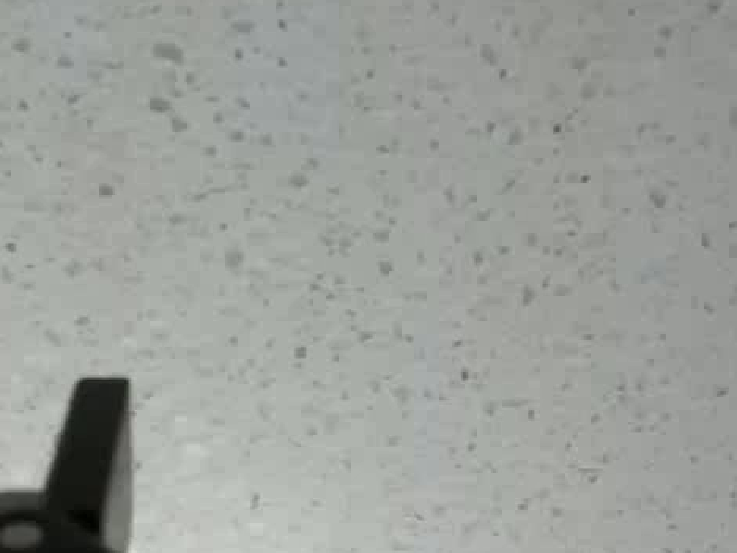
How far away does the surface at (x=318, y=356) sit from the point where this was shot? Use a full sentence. The z-distance from the camera to the surface at (x=318, y=356) is 271 mm.
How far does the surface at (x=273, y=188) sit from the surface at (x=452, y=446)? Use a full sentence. Measured point to point, the surface at (x=452, y=446) and the surface at (x=273, y=188) are 85 mm apart.
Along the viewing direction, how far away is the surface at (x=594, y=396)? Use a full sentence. In this image, the depth of the surface at (x=594, y=396) is roughly 300 mm.
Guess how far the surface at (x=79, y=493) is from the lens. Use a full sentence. In this image, the depth of the surface at (x=79, y=493) is roughly 126 mm.
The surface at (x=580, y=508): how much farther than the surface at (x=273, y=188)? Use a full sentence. With the surface at (x=273, y=188) set to zero depth, the surface at (x=580, y=508) sits at 61 mm.
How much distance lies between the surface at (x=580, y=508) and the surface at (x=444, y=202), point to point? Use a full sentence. The segment joining the surface at (x=580, y=508) and the surface at (x=444, y=202) has a length of 99 mm.
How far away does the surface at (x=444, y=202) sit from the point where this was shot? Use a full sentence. The surface at (x=444, y=202) has a depth from the camera of 266 mm.
